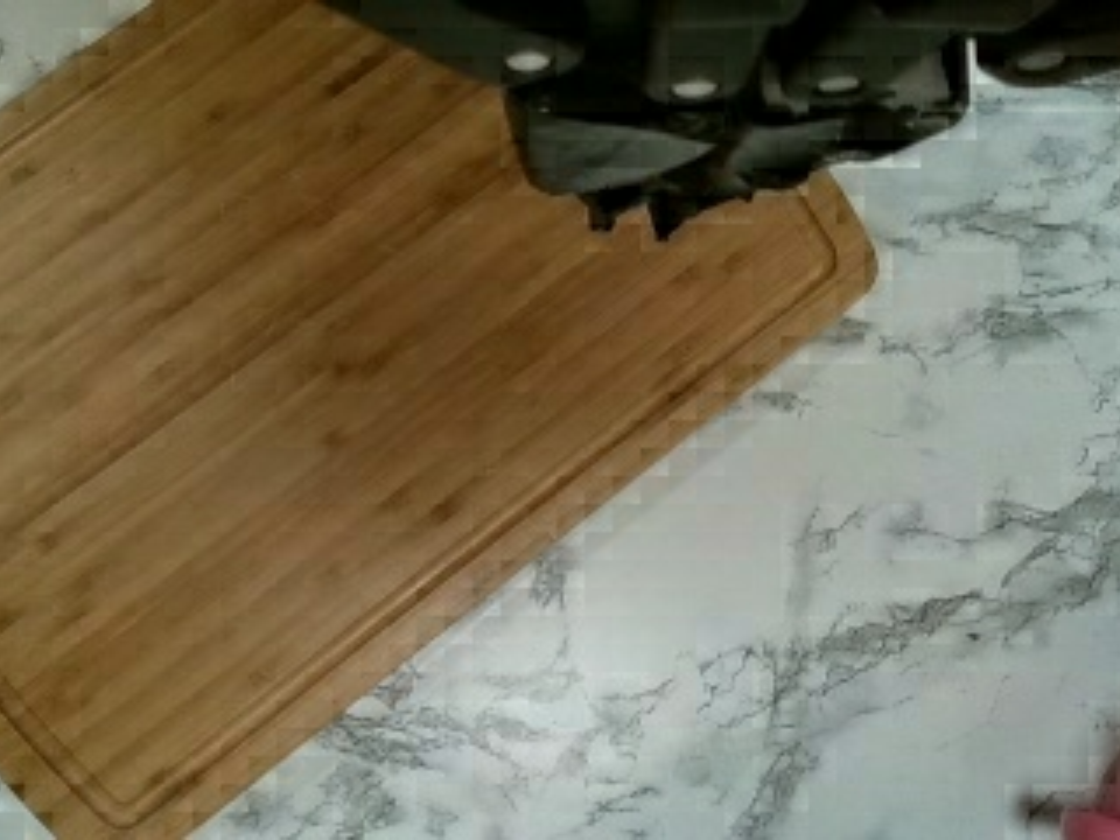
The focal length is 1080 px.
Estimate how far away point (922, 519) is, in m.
0.44
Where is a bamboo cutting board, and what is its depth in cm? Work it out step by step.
Position in the image: (267, 404)
Edge pixels: (81, 57), (499, 583)
Apparent size = √((499 − 81)² + (583 − 57)²) = 672 px
True size ≈ 29.3 cm
Distance from the camera = focal length × true size / apparent size = 1080 × 29.3 / 672 = 47.1 cm
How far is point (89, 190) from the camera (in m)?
0.46
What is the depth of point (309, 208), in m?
0.46
